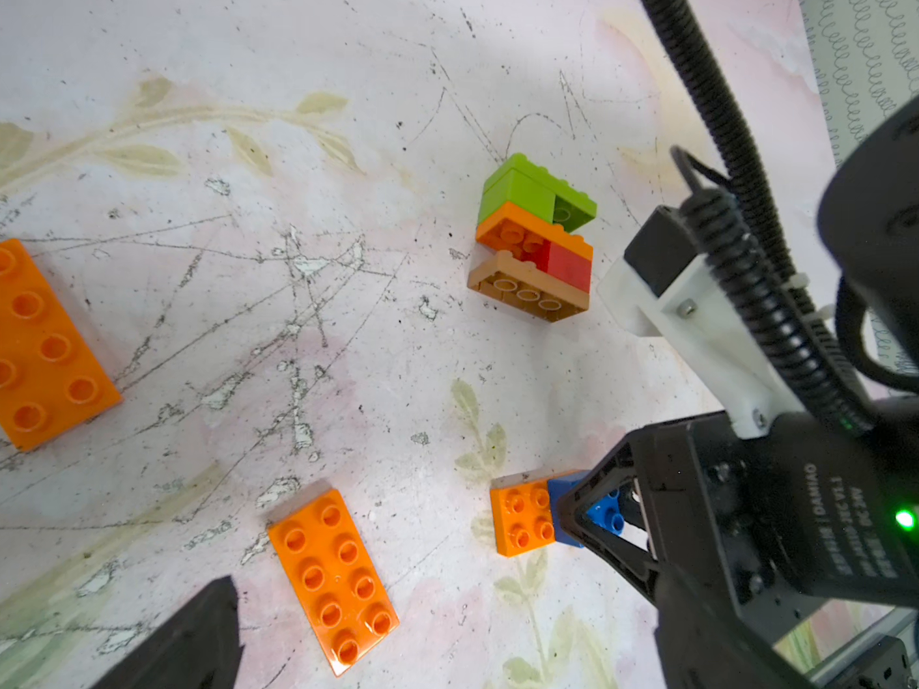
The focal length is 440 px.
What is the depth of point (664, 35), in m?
0.132
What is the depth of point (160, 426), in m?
0.173
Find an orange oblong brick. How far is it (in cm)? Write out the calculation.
Position in the image: (318, 542)
Opposite edges: (301, 508), (368, 650)
Apparent span = √((368 - 301)² + (650 - 508)²) = 157 px
Real span ≈ 6.3 cm
Depth = focal length × real span / apparent span = 440 × 6.3 / 157 = 17.7 cm
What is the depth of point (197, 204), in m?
0.192
